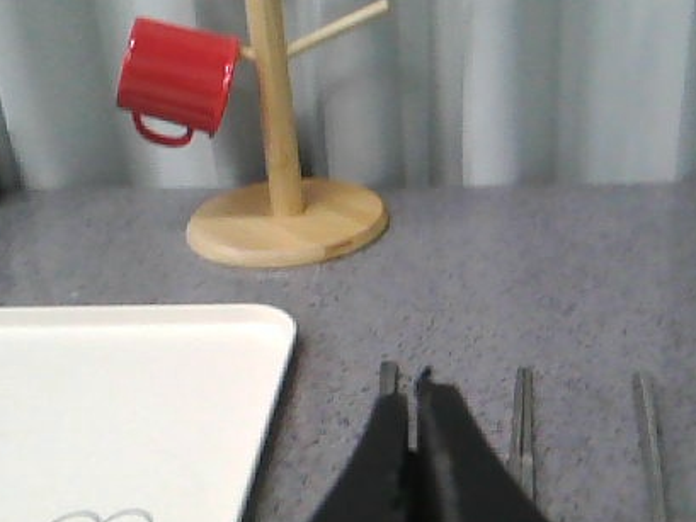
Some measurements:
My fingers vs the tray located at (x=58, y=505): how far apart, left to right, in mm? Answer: 154 mm left
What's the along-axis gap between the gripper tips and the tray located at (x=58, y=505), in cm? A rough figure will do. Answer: 20 cm
